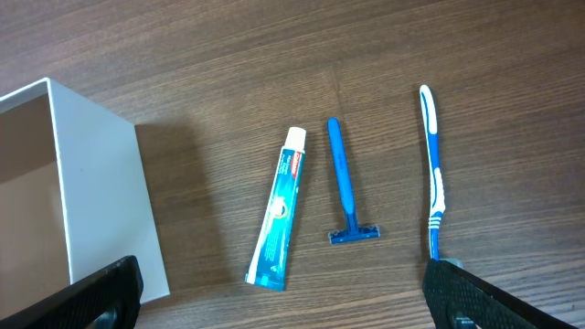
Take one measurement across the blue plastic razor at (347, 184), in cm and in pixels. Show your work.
True size: about 10.7 cm
Endpoints: (338, 121), (355, 240)
Size in pixels = sqrt((355 - 338)^2 + (240 - 121)^2) = 120 px
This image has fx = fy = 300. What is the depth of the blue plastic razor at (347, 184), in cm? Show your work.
Distance from the camera = focal length * true size / size in pixels = 300 * 10.7 / 120 = 26.8 cm
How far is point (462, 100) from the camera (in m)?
0.272
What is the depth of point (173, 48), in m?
0.344
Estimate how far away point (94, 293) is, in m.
0.071
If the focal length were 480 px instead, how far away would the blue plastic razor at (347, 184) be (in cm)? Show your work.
Distance from the camera = focal length * true size / size in pixels = 480 * 10.7 / 120 = 42.8 cm
